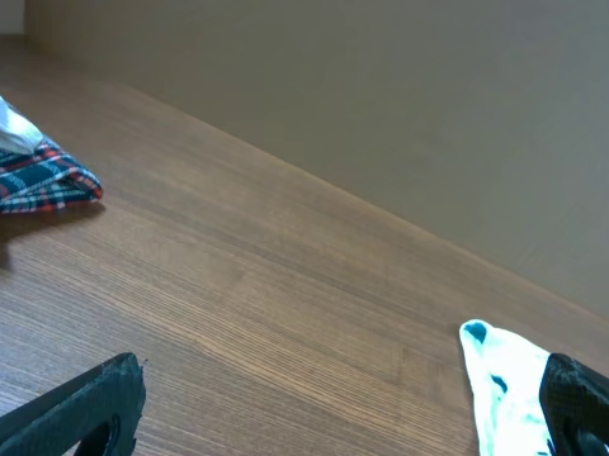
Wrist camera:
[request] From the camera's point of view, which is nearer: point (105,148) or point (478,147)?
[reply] Point (105,148).
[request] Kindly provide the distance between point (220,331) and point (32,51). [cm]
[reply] 52.9 centimetres.
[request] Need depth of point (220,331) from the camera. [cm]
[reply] 31.8 centimetres.
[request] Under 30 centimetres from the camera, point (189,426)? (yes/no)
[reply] Yes.
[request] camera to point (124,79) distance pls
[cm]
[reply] 63.8 centimetres.
